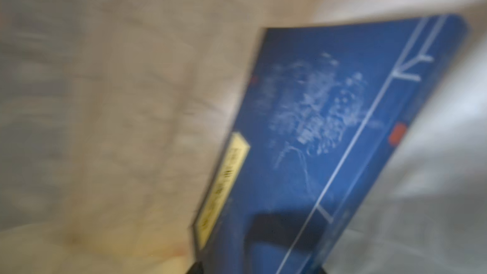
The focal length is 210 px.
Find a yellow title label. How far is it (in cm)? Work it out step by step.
Position in the image: (239, 147)
Opposite edges: (199, 244), (242, 136)
Apparent size = √((242 - 199)² + (244 - 136)²) = 116 px
True size ≈ 8.7 cm
Depth = focal length · true size / apparent size = 210 · 8.7 / 116 = 15.7 cm
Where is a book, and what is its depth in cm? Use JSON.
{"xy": [341, 84], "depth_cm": 8.7}
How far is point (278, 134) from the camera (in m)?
0.119
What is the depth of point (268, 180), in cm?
11.6
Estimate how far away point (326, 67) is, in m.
0.098
